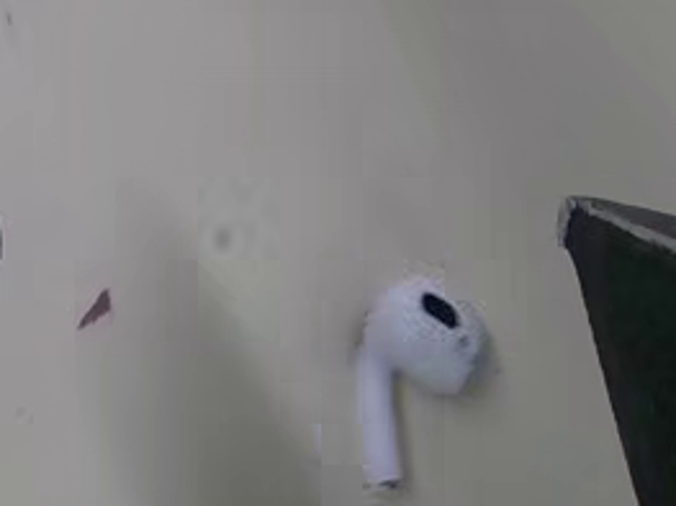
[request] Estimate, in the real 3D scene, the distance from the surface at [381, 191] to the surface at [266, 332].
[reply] 0.028m
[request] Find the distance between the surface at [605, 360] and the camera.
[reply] 0.100m
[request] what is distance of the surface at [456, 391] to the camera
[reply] 0.153m
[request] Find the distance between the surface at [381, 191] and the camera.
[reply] 0.159m
